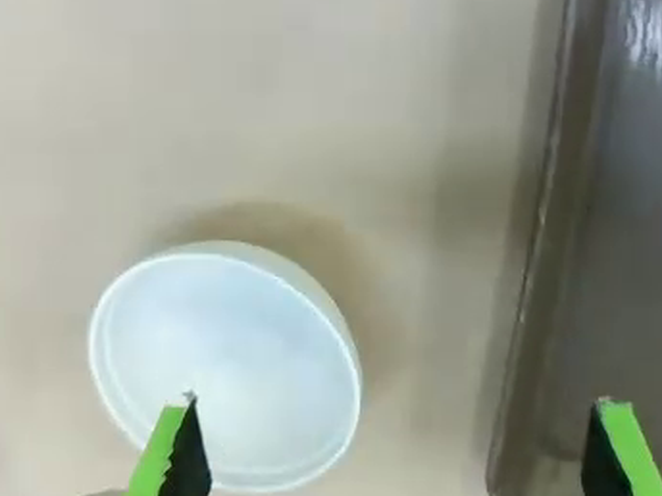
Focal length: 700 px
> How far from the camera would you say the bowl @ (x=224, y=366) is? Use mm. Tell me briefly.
That's 328 mm.
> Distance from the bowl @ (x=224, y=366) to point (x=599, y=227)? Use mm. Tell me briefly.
Just about 182 mm.
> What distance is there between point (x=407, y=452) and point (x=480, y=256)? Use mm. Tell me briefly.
roughly 110 mm
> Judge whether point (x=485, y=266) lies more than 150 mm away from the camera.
yes
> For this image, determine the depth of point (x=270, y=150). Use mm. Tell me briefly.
About 279 mm from the camera.
